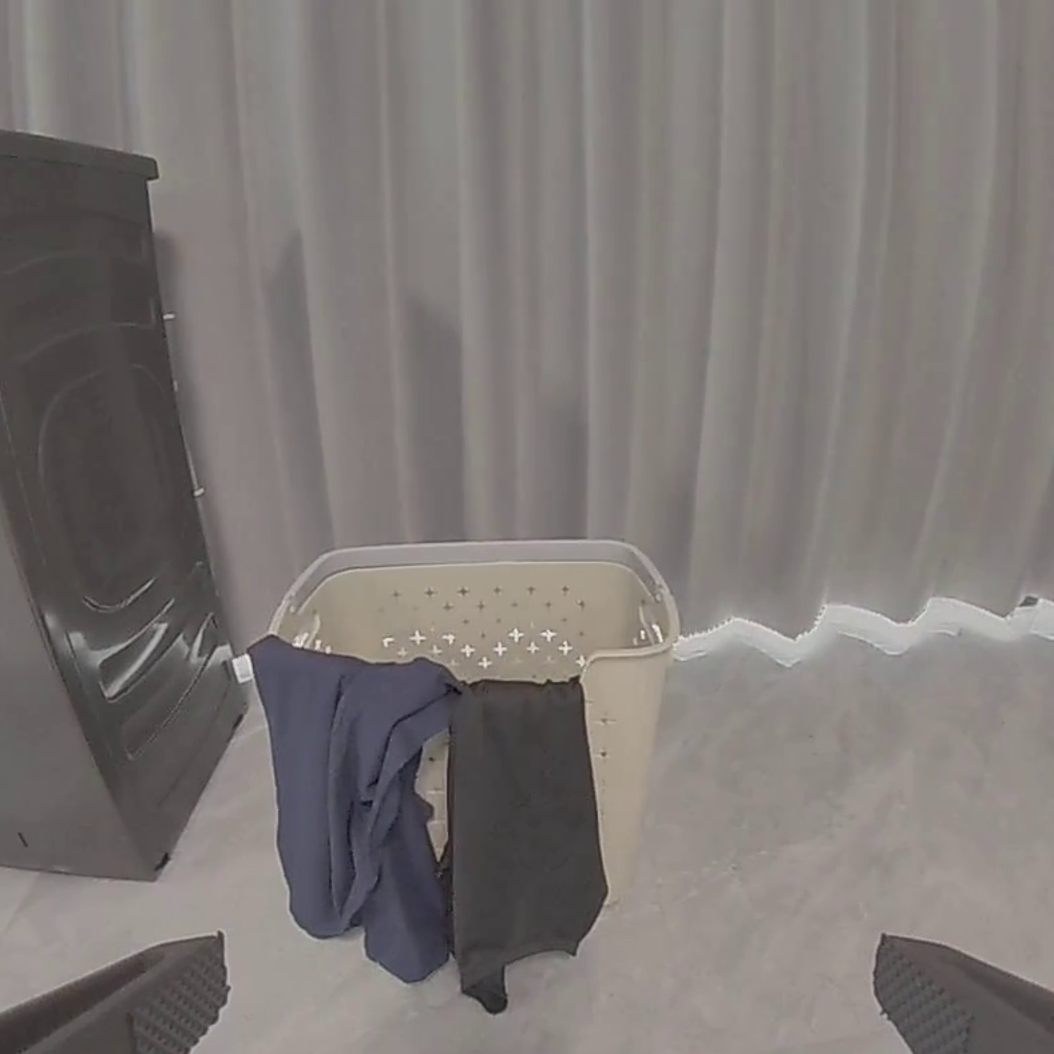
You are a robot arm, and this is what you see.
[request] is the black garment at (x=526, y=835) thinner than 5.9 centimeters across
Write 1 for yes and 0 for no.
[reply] 0
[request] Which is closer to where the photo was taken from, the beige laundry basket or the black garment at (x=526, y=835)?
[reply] The black garment
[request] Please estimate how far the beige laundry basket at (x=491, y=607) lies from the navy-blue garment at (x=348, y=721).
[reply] Approx. 30.1 centimeters
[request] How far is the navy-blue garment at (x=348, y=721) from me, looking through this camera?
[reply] Approx. 55.9 centimeters
